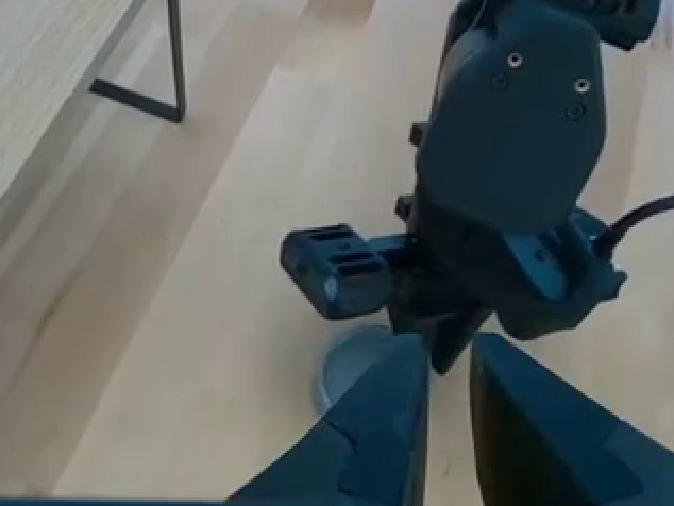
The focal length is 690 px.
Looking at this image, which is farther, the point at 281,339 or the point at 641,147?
the point at 641,147

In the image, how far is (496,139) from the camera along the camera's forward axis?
0.742ft

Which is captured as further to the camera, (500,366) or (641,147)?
(641,147)

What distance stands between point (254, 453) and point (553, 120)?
0.264m

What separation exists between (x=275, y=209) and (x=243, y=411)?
13.4 cm

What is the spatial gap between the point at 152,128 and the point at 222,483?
0.775 feet

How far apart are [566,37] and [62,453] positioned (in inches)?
12.98

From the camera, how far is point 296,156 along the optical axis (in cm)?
48.1

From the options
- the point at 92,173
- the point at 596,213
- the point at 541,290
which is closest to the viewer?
the point at 541,290

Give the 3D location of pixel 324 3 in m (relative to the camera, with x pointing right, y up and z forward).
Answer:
(-0.010, 0.198, 0.542)

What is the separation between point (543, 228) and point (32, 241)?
0.319 metres

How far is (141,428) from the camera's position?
1.288 feet

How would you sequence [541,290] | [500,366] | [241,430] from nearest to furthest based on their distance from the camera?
[500,366] < [541,290] < [241,430]

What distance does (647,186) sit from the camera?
522 mm

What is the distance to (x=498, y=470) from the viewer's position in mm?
86

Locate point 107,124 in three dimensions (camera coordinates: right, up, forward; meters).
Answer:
(-0.153, 0.086, 0.468)

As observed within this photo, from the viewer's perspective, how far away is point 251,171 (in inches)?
18.53

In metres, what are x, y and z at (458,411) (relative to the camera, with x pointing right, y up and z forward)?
(0.076, -0.098, 0.426)

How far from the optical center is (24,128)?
0.293 metres

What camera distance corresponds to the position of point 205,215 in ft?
1.483

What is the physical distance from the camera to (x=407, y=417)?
0.245 ft

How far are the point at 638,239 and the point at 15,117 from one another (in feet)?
1.366

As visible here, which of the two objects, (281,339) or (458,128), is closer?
(458,128)
